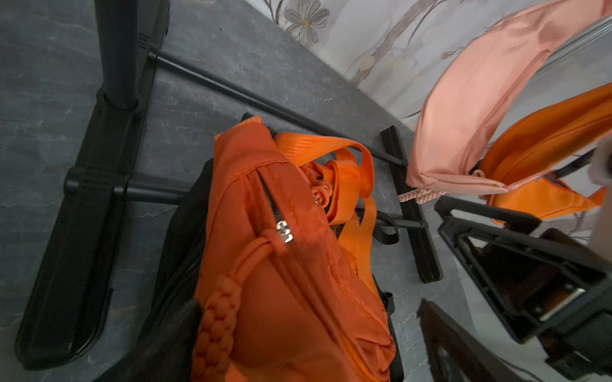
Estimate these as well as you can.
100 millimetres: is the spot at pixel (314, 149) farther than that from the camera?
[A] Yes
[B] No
A
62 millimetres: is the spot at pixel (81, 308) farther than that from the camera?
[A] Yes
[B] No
A
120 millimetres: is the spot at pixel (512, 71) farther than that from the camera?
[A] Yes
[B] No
A
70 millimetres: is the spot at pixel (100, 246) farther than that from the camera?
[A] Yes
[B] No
A
